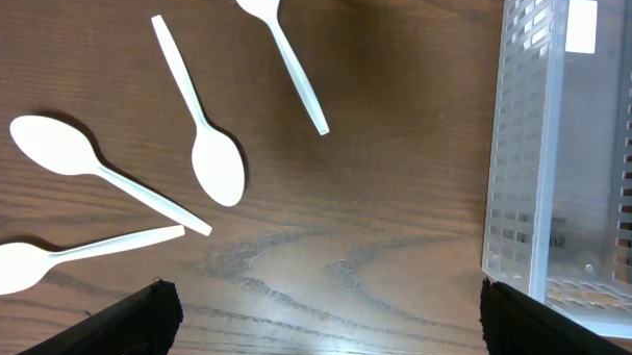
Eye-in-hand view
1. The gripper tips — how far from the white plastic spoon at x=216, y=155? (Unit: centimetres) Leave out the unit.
21
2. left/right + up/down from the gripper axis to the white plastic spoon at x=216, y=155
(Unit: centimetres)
9 to the left and 3 down
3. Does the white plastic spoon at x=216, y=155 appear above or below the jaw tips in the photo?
above
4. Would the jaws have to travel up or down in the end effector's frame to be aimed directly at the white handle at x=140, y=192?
down
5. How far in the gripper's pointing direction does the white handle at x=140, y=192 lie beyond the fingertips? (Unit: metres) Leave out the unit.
0.17
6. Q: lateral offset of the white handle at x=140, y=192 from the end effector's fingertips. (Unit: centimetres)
15 to the left
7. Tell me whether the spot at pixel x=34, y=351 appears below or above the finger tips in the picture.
below
